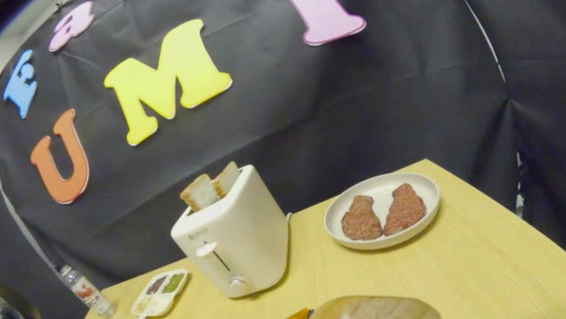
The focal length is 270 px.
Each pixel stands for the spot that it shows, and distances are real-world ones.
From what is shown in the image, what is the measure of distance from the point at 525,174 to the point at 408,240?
71.5 cm

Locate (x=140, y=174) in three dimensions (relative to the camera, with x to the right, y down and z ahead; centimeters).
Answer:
(-41.8, 2.8, 69.1)

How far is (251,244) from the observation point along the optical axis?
13.53 inches

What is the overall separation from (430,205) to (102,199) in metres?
0.880

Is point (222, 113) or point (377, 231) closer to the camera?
point (377, 231)

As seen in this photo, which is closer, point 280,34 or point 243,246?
point 243,246

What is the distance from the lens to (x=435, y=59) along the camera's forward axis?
603 mm

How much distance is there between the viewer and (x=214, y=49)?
64.6 centimetres

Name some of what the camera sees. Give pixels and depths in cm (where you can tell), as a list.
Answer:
- small divided dish (160, 292): 47.2 cm
- white toaster (235, 236): 33.4 cm
- bottle (84, 288)
- wooden table (516, 301): 13.8 cm

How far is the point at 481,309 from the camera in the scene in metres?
0.157

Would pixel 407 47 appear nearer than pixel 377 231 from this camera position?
No

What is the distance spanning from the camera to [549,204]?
51.6 cm

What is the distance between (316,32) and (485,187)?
73.2 centimetres

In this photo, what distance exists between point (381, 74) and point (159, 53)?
619mm

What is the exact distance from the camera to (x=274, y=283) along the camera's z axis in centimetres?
35.2

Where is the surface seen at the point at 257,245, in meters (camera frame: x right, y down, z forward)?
(-0.038, 0.134, 0.349)

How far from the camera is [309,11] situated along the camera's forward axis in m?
0.608

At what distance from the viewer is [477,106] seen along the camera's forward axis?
2.002 feet
